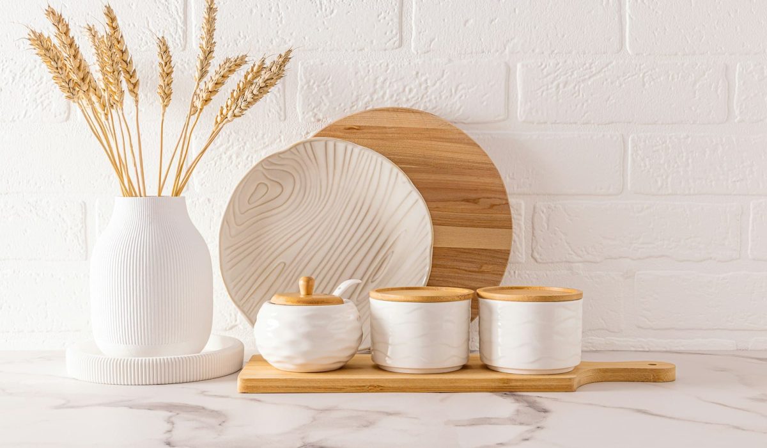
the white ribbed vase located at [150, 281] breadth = 11.2 cm
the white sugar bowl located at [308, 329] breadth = 9.6 cm
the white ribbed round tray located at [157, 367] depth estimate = 96.9 cm
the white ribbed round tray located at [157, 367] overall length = 16.2 cm
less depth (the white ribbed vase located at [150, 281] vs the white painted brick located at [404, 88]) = The white ribbed vase
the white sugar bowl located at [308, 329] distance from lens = 94.3 cm
